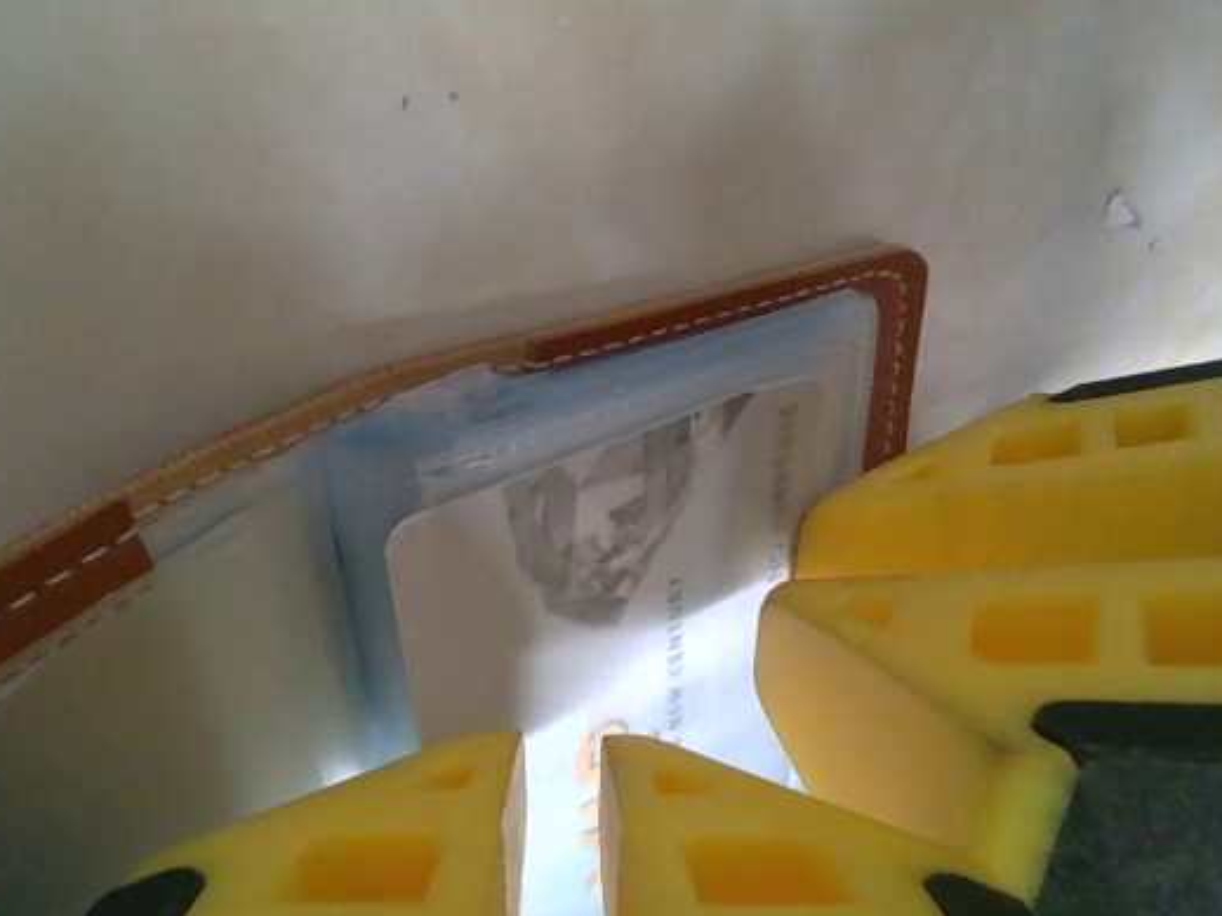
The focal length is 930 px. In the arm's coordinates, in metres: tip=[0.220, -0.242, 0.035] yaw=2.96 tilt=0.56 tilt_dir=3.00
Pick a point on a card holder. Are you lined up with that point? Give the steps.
Card holder: at (151, 672)
Spot straight below the gripper: (530, 735)
Offset right in the picture ≈ -0.033 m
Offset up in the picture ≈ 0.015 m
Picture right, in the arm's axes = (cos(yaw), sin(yaw)) = (cos(2.96), sin(2.96)) = (-0.984, 0.181)
Picture up, in the arm's axes = (-sin(yaw), cos(yaw)) = (-0.181, -0.984)
Move = offset right · picture right + offset up · picture up = -0.033 · (-0.984, 0.181) + 0.015 · (-0.181, -0.984) = (0.030, -0.021) m
Goal = tip + move = (0.220, -0.242) + (0.030, -0.021) = (0.250, -0.263) m
Distance to move = √(0.030² + (-0.021)²) = 0.037 m
Lined up (within 0.02 m)? 0.037 ≥ 0.02, so no
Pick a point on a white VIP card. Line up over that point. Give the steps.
White VIP card: at (580, 596)
Spot straight below the gripper: (530, 735)
Offset right in the picture ≈ 0.007 m
Offset up in the picture ≈ 0.015 m
Picture right, in the arm's axes = (cos(yaw), sin(yaw)) = (cos(2.96), sin(2.96)) = (-0.984, 0.181)
Picture up, in the arm's axes = (-sin(yaw), cos(yaw)) = (-0.181, -0.984)
Move = offset right · picture right + offset up · picture up = 0.007 · (-0.984, 0.181) + 0.015 · (-0.181, -0.984) = (-0.010, -0.013) m
Goal = tip + move = (0.220, -0.242) + (-0.010, -0.013) = (0.210, -0.255) m
Distance to move = √((-0.010)² + (-0.013)²) = 0.016 m
Lined up before moving (within 0.02 m)? 0.016 < 0.02, so yes
